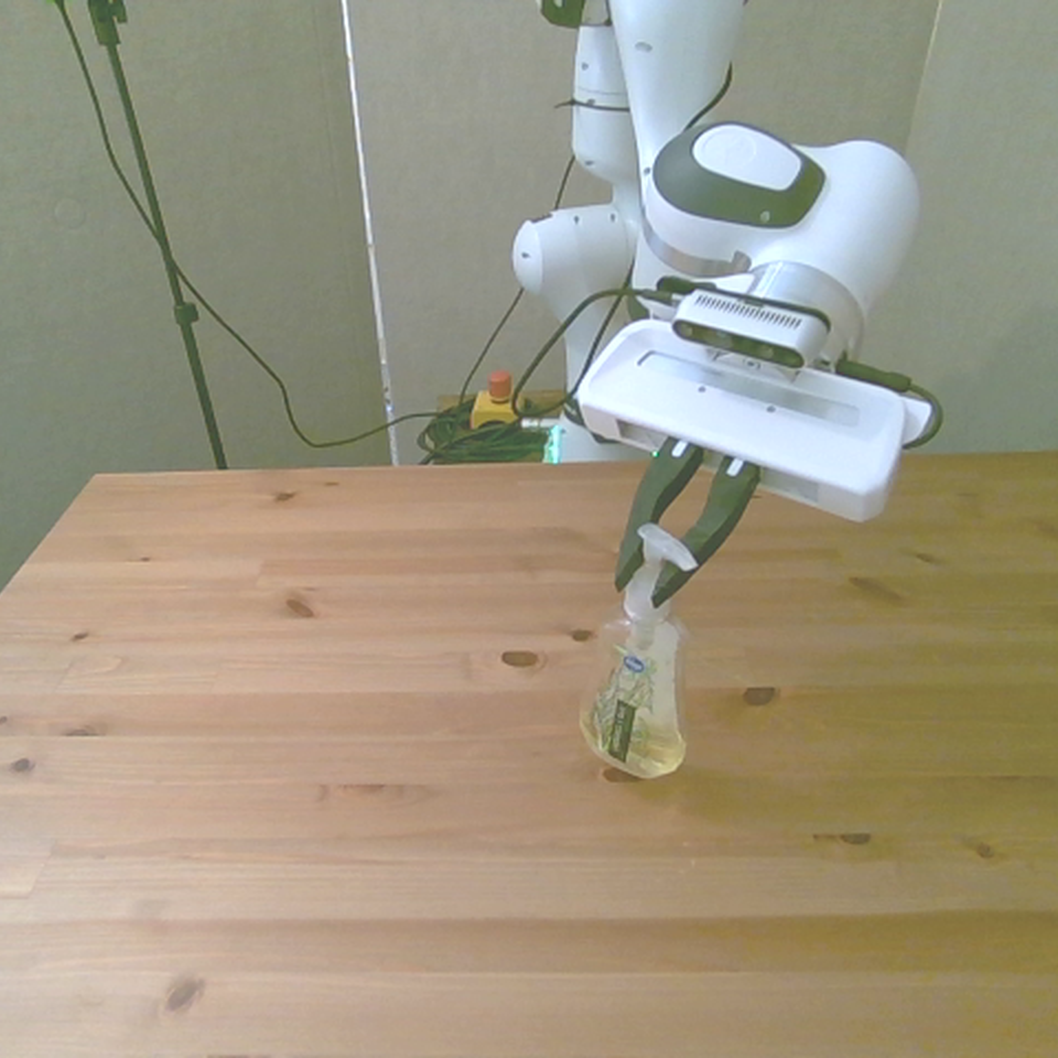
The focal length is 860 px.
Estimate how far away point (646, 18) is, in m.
0.660
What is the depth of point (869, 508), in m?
0.483
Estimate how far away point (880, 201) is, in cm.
54.5
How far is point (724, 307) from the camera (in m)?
0.538
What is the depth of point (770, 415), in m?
0.513
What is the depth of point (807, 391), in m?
0.515
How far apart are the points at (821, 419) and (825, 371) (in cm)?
3.6
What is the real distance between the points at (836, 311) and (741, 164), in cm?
11.4
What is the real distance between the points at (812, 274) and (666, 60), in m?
0.268
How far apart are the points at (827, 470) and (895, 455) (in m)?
0.036
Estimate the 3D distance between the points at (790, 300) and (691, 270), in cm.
9.4
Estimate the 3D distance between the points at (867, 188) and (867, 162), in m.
0.025
